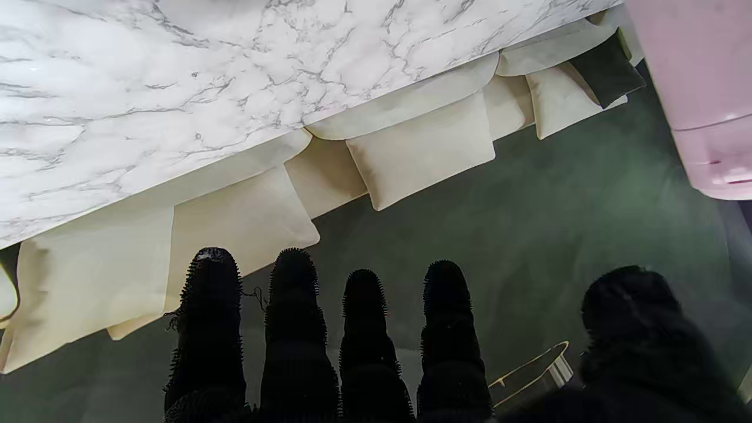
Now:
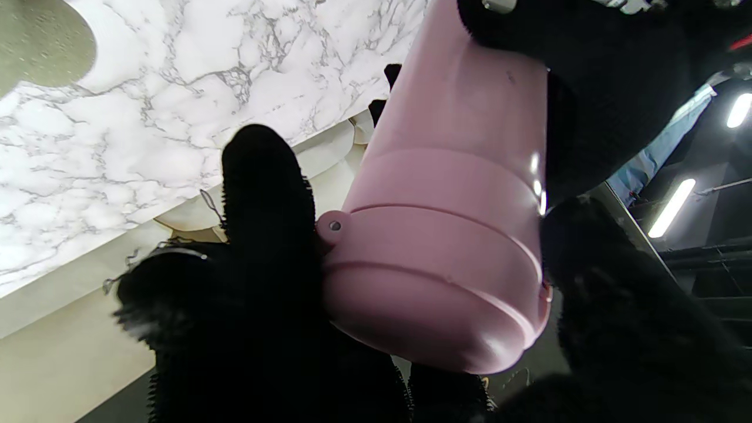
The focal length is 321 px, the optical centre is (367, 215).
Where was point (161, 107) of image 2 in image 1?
[405, 7]
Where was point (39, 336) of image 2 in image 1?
[205, 208]
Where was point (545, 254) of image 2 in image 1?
on the gripper
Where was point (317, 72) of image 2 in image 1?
out of view
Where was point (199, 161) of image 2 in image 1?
[383, 71]
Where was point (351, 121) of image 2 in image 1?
[498, 47]
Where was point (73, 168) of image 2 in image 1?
[308, 61]
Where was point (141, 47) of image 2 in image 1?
out of view
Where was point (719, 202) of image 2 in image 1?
out of view
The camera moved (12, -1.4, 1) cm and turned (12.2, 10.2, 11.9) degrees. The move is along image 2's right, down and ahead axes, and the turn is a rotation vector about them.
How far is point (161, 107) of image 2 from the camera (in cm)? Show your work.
Match in image 1: (405, 7)
Lens distortion: small
Without the rotation = (405, 7) rotated by (-12.2, -10.2, -11.9) degrees = (314, 95)
Parallax in x = 314 − 161 = 153 px
Pixels from centre = 314 − 367 = -53 px
Depth = (focal length × move right − pixels from centre × move ahead) ÷ parallax = (321 × 12 − (-53) × 1) ÷ 153 = (3852 − (-53)) ÷ 153 = 3905 ÷ 153 = 25.5 cm
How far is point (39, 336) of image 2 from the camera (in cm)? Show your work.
Match in image 1: (205, 208)
Lens distortion: too large to triangulate
Estimated depth ≈ 42.7 cm
